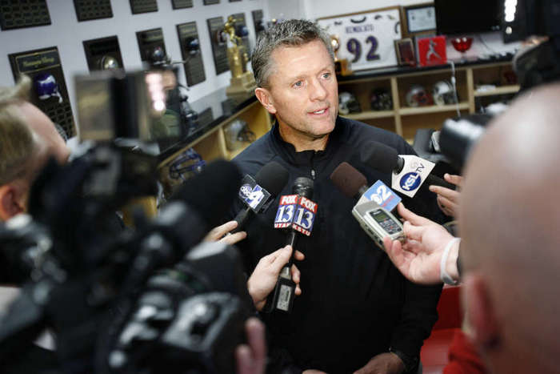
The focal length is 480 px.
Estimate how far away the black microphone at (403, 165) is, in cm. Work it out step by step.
Edges: (361, 154), (455, 191)
Physical size parallel to the image plane ≈ 31.0 cm
Size in pixels = √((455 - 361)² + (191 - 154)²) = 101 px
Depth = focal length × physical size / size in pixels = 480 × 31.0 / 101 = 147.3 cm
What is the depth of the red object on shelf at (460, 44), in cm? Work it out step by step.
Edges: (450, 42), (472, 42)
Physical size parallel to the image plane ≈ 22.2 cm
Size in pixels = 472 - 450 = 22 px
Depth = focal length × physical size / size in pixels = 480 × 22.2 / 22 = 484.4 cm
